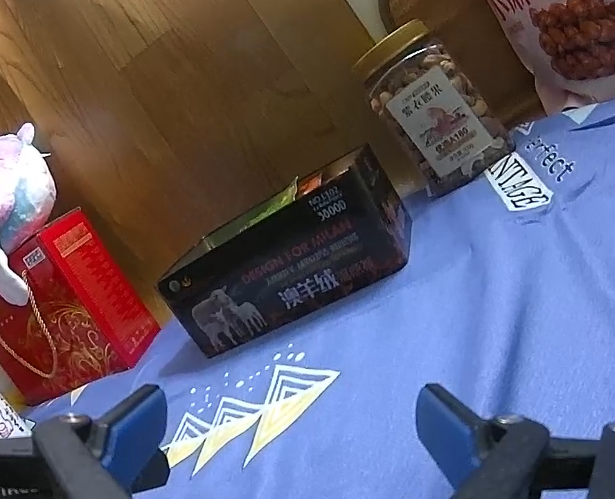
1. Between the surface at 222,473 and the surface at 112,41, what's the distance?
About 50.4 centimetres
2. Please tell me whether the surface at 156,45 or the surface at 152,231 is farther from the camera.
The surface at 152,231
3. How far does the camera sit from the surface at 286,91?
About 55.5 centimetres
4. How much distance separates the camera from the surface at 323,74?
About 54.3 centimetres
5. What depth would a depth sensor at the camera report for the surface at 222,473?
About 26.7 centimetres
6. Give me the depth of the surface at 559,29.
About 39.0 centimetres
